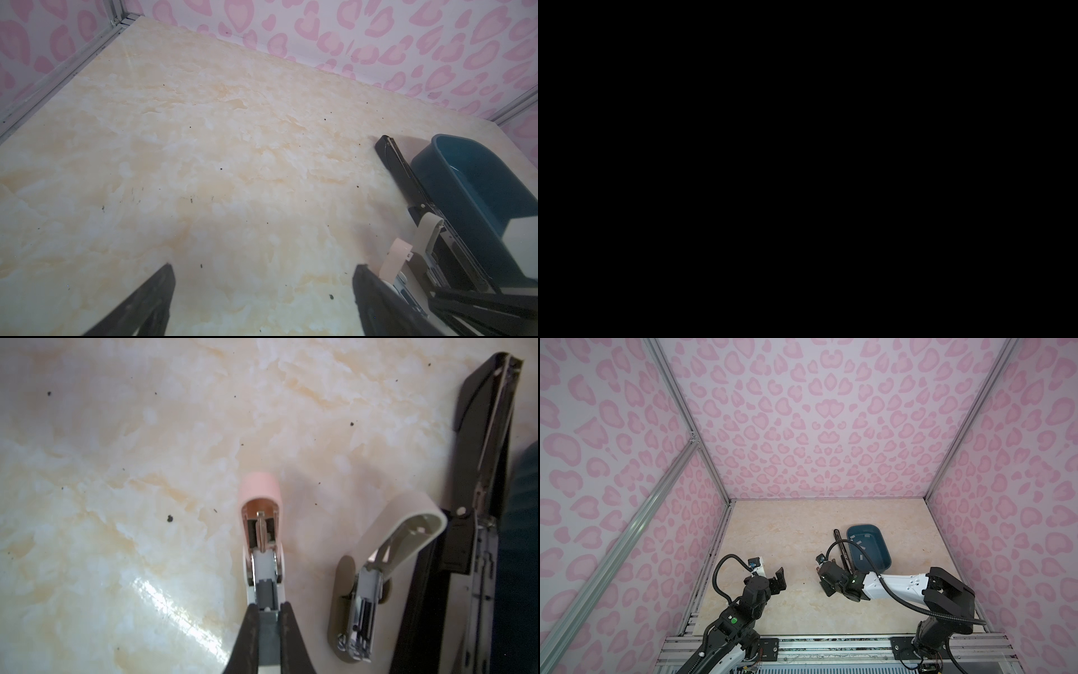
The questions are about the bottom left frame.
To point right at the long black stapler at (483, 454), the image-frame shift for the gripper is up.
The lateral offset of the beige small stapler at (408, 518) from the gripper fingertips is 2.7 inches right.
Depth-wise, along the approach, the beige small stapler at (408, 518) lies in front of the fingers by 0.7 inches.
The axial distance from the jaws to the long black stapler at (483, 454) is 3.1 inches.
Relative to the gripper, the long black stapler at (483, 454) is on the right.
